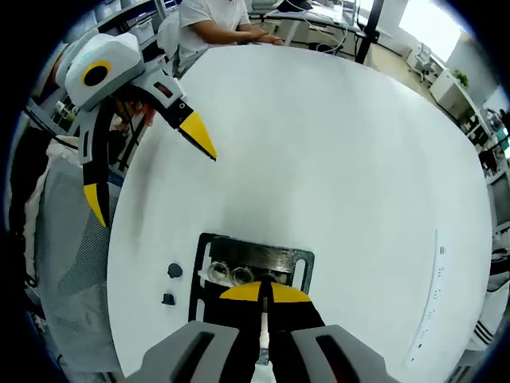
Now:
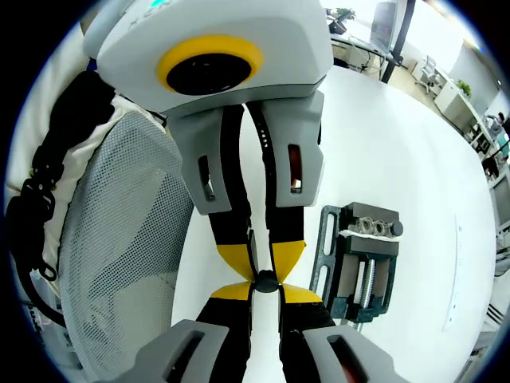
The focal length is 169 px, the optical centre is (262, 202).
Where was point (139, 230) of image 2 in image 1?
[81, 246]
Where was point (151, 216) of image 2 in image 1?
[87, 235]
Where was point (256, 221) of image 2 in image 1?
[146, 244]
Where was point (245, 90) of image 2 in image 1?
moved
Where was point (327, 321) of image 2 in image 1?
on the gripper
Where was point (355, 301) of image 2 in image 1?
hidden
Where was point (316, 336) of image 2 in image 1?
on the gripper
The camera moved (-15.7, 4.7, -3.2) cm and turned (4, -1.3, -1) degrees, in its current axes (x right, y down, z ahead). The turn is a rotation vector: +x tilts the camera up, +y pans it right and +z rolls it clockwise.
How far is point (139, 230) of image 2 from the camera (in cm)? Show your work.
Match in image 1: (81, 246)
Lens distortion: too large to triangulate
Depth by eye ≈ 19.9 cm
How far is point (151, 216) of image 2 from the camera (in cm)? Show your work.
Match in image 1: (87, 235)
Lens distortion: too large to triangulate
Depth by eye ≈ 21.6 cm
